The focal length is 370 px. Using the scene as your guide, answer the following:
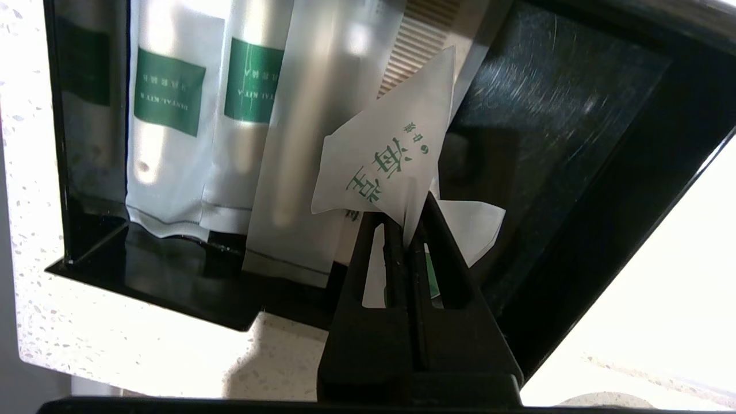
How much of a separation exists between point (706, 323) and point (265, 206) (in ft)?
0.783

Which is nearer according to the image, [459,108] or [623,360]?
[459,108]

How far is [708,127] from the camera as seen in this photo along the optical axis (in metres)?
0.116

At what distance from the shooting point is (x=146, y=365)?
239 mm

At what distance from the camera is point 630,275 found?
19.1 centimetres

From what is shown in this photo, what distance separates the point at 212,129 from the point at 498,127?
0.379 feet

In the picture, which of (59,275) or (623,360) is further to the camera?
(623,360)

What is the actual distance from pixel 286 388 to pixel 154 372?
86 millimetres

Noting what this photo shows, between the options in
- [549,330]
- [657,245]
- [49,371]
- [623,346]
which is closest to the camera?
[549,330]

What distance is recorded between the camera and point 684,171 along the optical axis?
119 mm

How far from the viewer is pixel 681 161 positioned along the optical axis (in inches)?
4.77

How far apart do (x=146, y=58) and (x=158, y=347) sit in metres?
0.174

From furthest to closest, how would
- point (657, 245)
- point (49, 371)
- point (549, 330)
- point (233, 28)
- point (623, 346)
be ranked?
point (49, 371) > point (623, 346) > point (657, 245) > point (549, 330) > point (233, 28)

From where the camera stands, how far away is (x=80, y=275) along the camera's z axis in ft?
0.497

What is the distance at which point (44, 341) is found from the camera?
236mm

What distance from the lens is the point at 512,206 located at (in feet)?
0.546

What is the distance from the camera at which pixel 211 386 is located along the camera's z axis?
0.798 feet

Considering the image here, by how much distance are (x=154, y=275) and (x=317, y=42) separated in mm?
120

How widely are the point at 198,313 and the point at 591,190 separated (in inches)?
6.77

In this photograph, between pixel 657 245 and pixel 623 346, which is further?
pixel 623 346

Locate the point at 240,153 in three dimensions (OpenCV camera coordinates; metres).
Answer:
(-0.052, -0.024, 0.155)

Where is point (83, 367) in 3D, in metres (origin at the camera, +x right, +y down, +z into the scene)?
(-0.185, 0.101, 0.243)

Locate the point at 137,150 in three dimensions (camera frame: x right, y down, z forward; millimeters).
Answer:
(-98, -26, 160)
